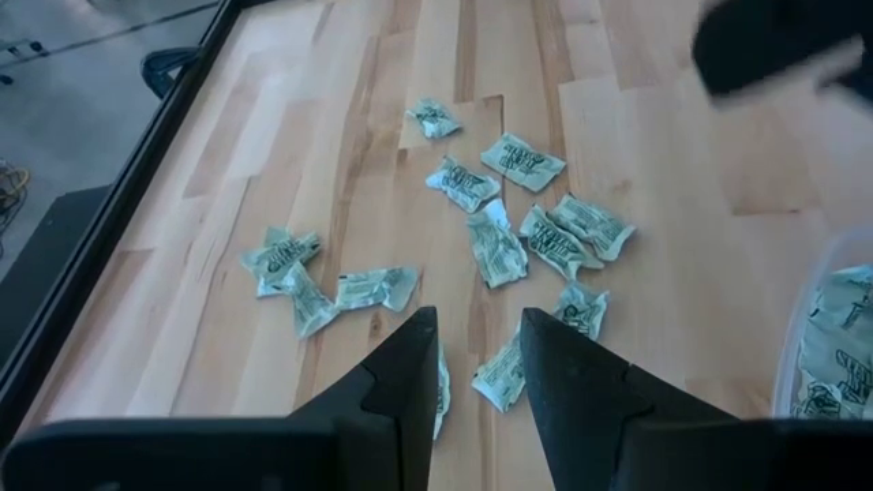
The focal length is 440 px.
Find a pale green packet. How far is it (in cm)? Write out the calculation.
Location: (592, 224)
Edges: (559, 203), (621, 245)
Apparent span = √((621 - 559)² + (245 - 203)²) = 75 px
True span ≈ 4.7 cm
Distance from the camera = focal length × true span / apparent span = 440 × 4.7 / 75 = 27.6 cm
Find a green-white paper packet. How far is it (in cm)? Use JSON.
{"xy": [528, 168], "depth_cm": 30.8}
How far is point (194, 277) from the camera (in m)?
0.351
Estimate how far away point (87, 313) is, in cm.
36.5
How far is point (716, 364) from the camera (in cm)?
21.5
